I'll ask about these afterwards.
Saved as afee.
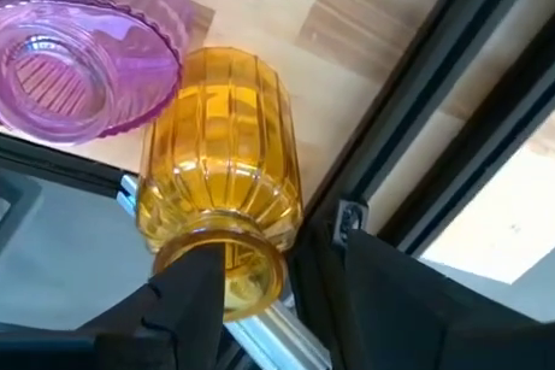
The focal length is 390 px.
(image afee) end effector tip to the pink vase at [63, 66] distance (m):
0.081
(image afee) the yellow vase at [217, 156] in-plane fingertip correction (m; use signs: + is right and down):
[-0.020, -0.023]
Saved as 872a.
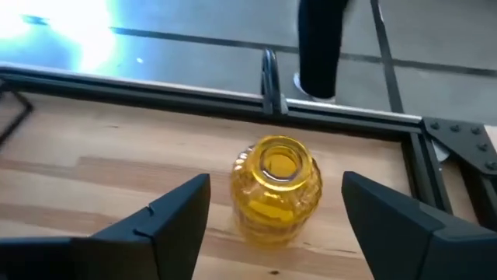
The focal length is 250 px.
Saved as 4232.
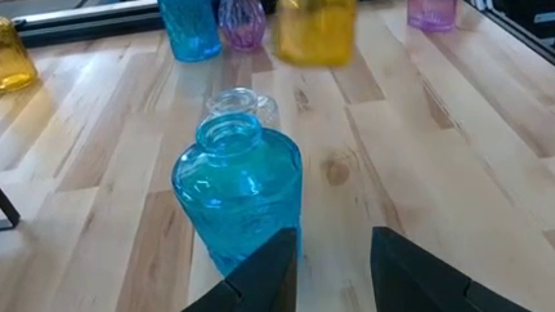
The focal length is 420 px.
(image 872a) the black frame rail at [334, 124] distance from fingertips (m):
0.183
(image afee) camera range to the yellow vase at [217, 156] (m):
0.114
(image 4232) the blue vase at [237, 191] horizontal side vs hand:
left
